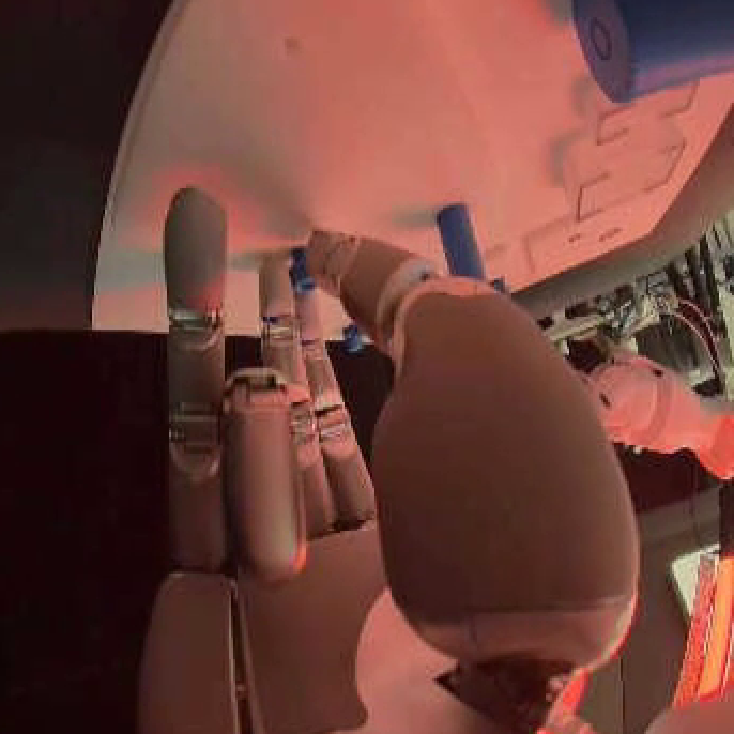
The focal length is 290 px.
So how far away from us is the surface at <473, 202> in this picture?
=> 14.2 centimetres
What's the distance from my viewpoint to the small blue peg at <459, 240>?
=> 12.1 centimetres
